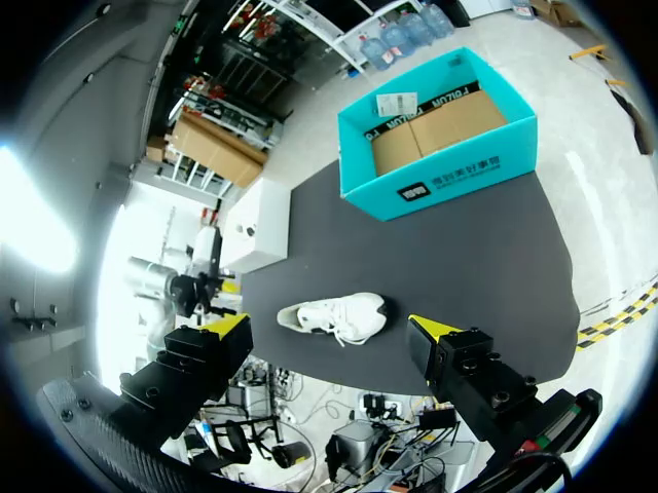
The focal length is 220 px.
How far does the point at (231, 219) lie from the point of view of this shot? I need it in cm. Roughly 98.8 cm
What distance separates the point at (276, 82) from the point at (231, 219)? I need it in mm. Roughly 4989 mm
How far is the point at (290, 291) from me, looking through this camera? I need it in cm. Roughly 73.1 cm
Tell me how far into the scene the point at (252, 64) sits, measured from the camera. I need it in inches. Roughly 139.8 in
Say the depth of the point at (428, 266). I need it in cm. Roughly 42.0 cm
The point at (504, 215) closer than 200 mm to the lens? No
